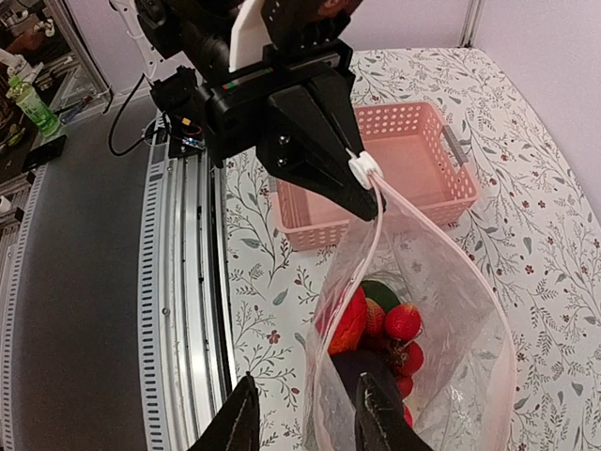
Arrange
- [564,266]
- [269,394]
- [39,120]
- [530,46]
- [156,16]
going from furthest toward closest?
[39,120] > [530,46] > [564,266] > [269,394] > [156,16]

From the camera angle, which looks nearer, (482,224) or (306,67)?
(306,67)

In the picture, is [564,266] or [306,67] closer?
[306,67]

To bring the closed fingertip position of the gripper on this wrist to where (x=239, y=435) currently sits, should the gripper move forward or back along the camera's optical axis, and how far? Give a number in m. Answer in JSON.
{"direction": "back", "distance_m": 0.028}

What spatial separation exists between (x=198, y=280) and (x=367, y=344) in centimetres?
28.0

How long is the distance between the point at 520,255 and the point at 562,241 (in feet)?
0.347

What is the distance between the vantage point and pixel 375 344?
0.297 metres

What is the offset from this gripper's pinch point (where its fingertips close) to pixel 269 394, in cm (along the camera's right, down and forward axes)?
(-4.5, 17.3, 28.7)

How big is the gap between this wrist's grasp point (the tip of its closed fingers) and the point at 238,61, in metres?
0.154

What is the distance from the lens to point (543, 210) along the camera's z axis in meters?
0.468

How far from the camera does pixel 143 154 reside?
602mm

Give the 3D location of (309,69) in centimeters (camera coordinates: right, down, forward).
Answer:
(0.4, -8.3, 16.0)

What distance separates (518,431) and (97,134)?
102.0cm

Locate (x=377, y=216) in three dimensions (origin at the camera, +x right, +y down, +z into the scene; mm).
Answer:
(38, -3, 159)

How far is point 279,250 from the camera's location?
1.570 ft

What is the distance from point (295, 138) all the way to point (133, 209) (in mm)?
480

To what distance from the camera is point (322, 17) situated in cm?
12.4

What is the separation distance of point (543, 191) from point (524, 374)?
340 millimetres

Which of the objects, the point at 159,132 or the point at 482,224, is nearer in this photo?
the point at 482,224

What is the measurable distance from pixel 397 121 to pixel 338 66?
385mm

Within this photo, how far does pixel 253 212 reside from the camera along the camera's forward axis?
20.19 inches

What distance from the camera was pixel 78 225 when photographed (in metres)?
0.535

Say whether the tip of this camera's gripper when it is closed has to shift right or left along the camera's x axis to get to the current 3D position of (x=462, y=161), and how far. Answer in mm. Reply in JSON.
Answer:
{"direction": "right", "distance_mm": 237}

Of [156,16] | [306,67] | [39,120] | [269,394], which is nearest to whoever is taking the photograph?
[306,67]

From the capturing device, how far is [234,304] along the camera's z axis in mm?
443

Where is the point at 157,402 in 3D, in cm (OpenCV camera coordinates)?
(-20.7, 25.7, 37.7)

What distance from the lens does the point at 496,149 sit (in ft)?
1.766
